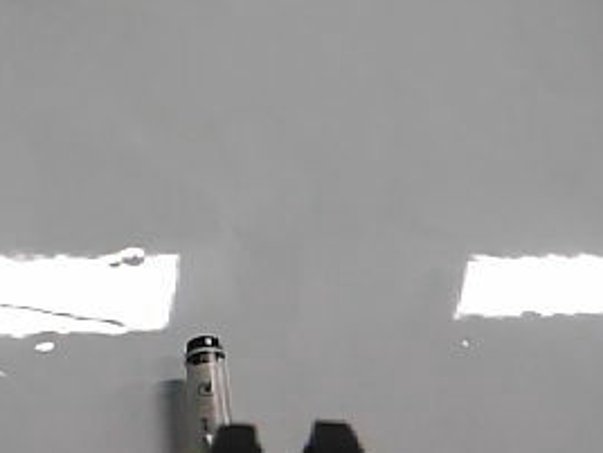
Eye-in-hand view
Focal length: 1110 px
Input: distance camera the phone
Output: The camera can't see the phone from here.
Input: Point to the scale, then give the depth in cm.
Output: I don't see a scale.
